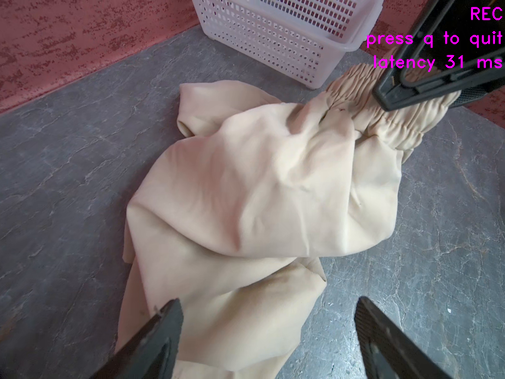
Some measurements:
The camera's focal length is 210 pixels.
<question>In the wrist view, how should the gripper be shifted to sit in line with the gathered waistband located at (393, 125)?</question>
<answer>3.8 inches right / 2.2 inches up.</answer>
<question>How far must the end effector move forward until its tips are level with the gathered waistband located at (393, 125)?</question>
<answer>3.9 inches.</answer>
